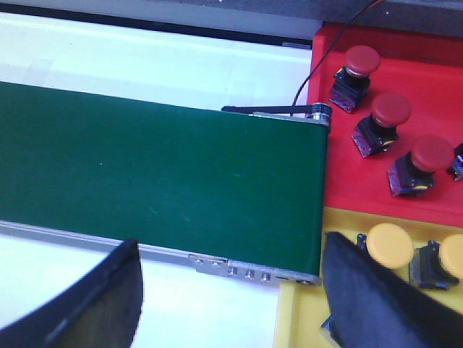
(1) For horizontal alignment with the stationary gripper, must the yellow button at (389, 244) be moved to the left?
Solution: Yes.
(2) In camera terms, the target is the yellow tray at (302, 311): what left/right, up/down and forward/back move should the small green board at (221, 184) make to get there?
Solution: Right by 7.9 centimetres; down by 12.3 centimetres; forward by 1.5 centimetres.
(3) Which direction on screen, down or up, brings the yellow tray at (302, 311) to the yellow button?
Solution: Up.
